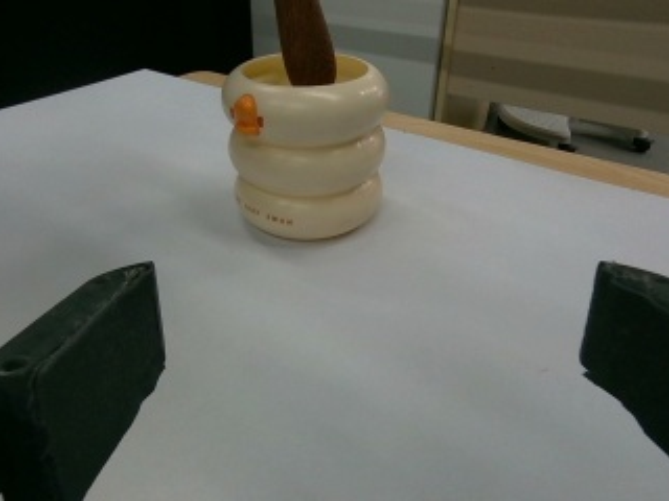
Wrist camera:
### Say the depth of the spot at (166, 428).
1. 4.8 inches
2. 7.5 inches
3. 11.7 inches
2

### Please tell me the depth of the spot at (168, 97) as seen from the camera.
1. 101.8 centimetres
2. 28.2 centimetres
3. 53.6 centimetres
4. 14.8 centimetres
3

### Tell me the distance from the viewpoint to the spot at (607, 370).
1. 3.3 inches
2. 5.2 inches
1

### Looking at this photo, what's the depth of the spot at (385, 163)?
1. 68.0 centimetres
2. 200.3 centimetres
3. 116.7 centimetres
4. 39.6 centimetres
4

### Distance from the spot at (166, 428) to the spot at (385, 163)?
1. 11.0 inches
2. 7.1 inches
1

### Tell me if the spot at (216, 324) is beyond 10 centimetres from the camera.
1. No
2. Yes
2

